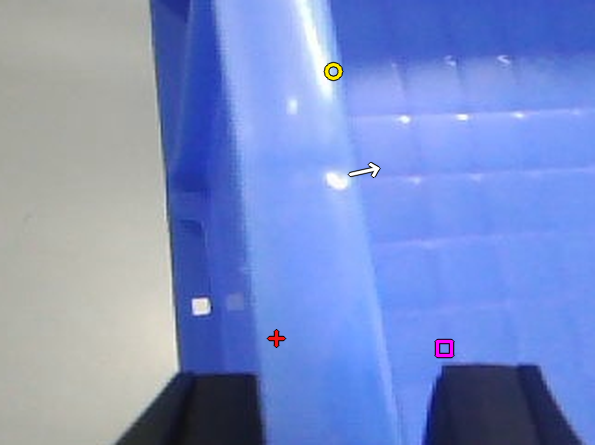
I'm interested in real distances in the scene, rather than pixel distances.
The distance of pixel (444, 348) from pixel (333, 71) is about 15.0 cm.
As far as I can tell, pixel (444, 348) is 27.1 cm from the camera.
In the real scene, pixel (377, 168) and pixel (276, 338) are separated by 17.9 cm, point to point.
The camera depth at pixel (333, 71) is 13.9 cm.
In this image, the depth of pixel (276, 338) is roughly 11.8 cm.
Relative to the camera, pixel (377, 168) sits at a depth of 29.1 cm.
